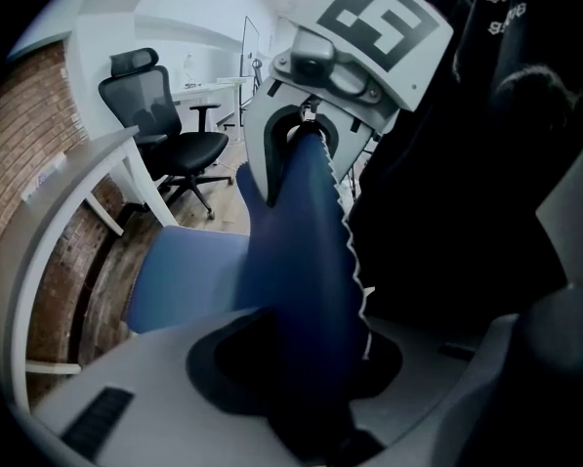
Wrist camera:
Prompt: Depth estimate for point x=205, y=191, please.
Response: 110.4 cm

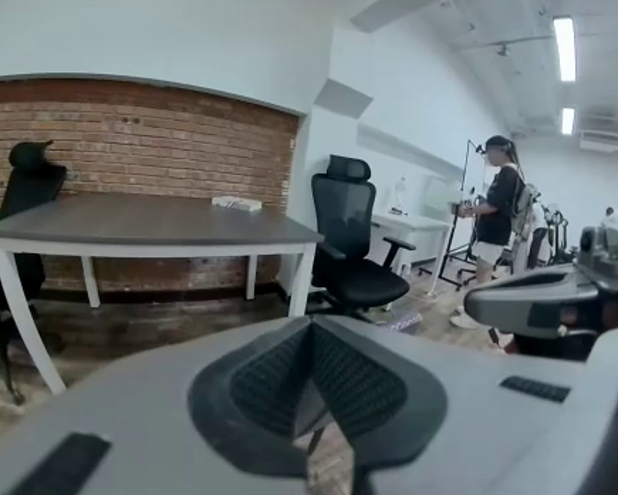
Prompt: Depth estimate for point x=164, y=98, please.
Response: 88.9 cm

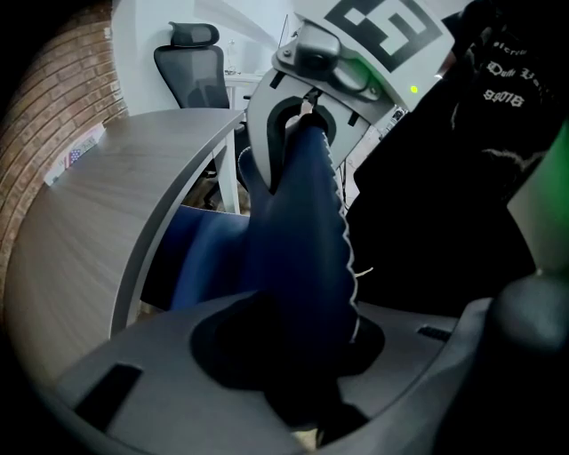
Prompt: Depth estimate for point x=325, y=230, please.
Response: 8.1 cm

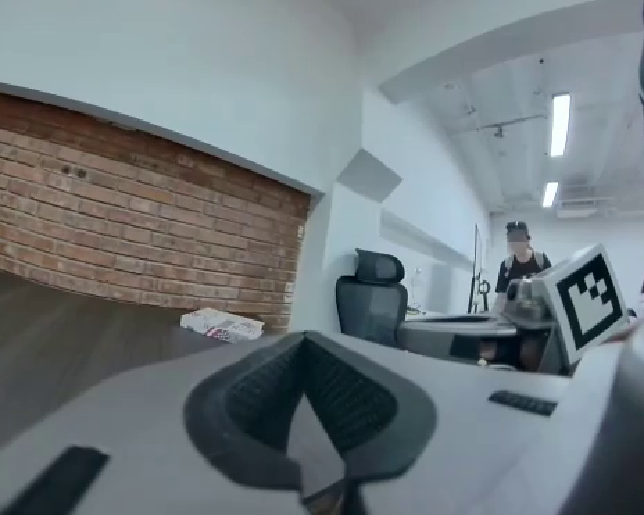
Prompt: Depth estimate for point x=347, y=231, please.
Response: 103.8 cm

